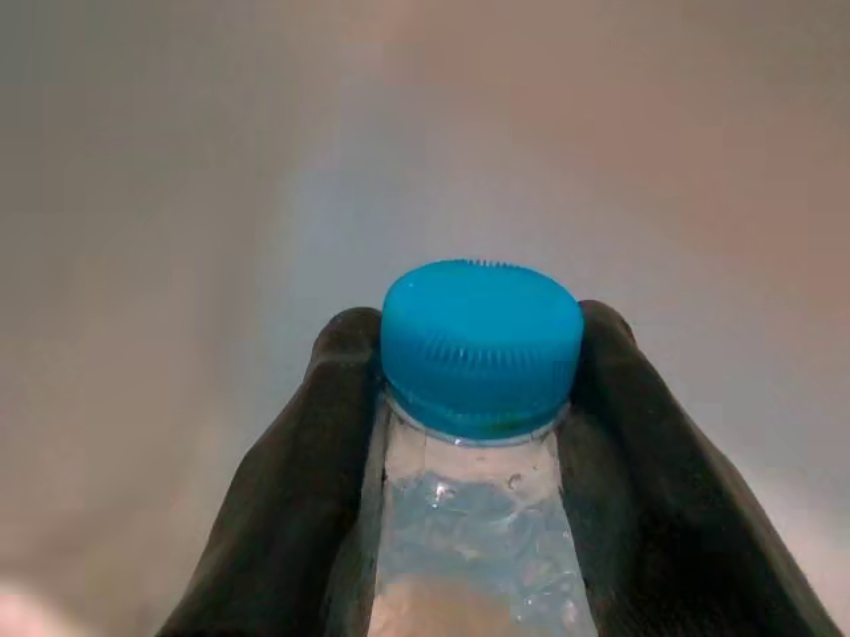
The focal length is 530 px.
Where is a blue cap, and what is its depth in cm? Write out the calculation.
Pixel: (481, 349)
Edge pixels: (380, 343), (577, 360)
Apparent size = sqrt((577 - 380)**2 + (360 - 343)**2) = 198 px
Physical size ~ 2.8 cm
Depth = focal length * physical size / apparent size = 530 * 2.8 / 198 = 7.5 cm
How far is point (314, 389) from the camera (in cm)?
7.0
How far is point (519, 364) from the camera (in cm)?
7.0
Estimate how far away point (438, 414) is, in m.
0.07
